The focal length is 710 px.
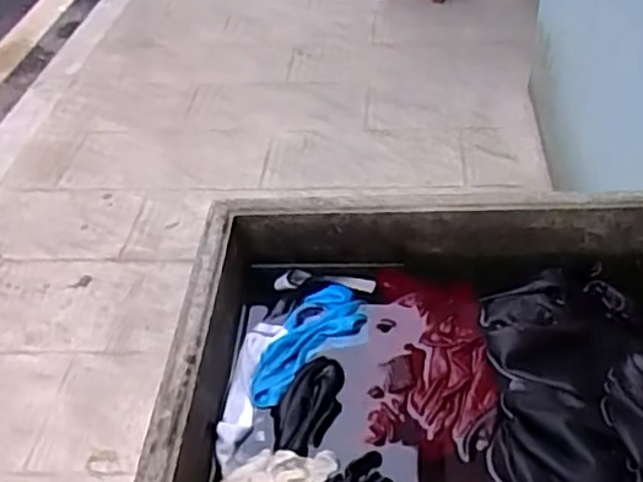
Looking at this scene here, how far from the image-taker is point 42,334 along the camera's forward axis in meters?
1.667

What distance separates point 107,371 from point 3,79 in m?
1.380

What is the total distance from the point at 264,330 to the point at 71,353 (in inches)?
38.06

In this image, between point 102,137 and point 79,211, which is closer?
point 79,211

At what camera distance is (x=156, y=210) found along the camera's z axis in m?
1.917

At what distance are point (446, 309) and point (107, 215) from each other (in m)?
1.334

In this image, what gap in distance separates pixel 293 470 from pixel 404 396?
0.128 m

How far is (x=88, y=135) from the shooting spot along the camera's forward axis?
2.195m

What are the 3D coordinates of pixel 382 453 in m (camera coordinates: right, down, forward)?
(0.057, 0.198, 0.667)

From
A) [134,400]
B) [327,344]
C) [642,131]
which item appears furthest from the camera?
[642,131]

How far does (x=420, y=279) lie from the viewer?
83.1 cm

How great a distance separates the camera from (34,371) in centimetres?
160.6

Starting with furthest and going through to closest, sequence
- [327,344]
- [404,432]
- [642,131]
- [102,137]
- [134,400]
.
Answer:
[102,137] → [642,131] → [134,400] → [327,344] → [404,432]

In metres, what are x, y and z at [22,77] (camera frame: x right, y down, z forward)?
(-0.984, -0.544, 2.495)

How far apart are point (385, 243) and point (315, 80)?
146.4 cm

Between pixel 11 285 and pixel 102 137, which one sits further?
pixel 102 137

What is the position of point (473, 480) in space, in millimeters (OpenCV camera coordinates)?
(138, 218, 643)

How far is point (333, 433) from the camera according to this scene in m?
0.687

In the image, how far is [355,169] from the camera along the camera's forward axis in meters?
1.963

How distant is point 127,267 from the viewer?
176.8 centimetres

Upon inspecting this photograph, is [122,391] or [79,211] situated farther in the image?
[79,211]

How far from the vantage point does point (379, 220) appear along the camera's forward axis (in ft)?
2.649

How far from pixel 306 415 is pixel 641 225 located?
1.400 ft
